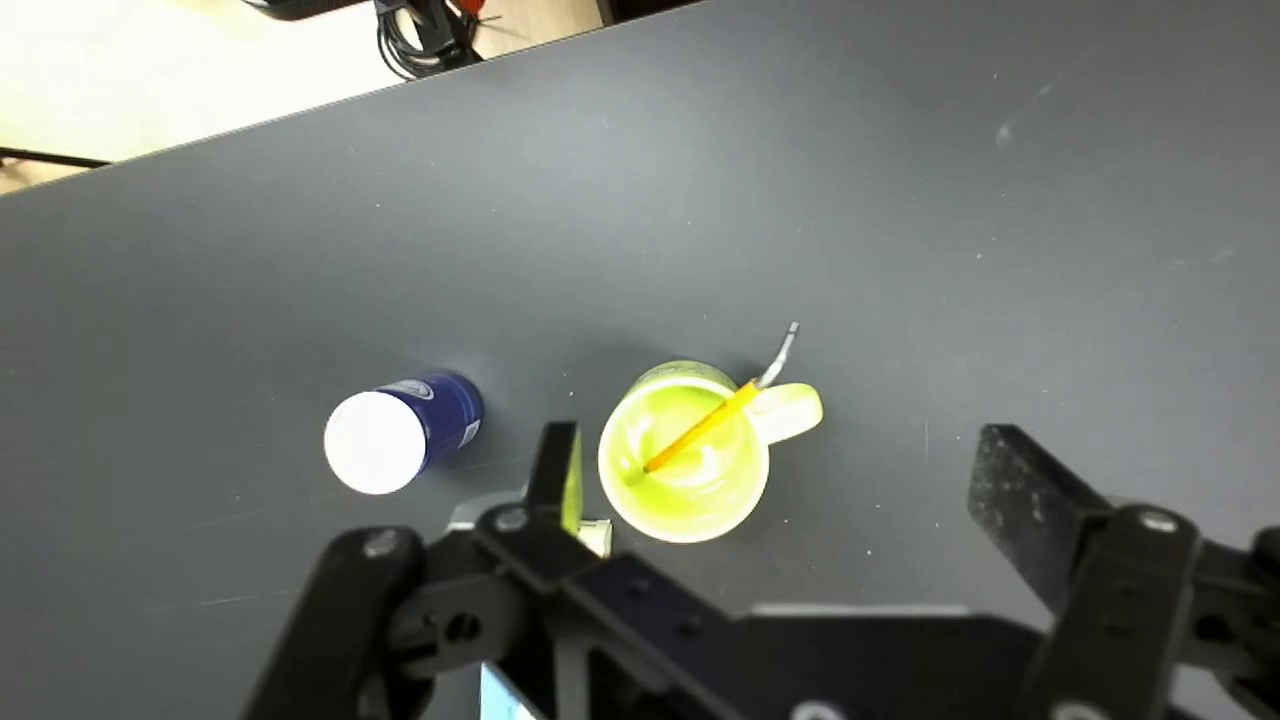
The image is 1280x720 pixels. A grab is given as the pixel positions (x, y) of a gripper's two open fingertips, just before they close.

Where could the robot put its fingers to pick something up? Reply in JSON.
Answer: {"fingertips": [[367, 372], [429, 490]]}

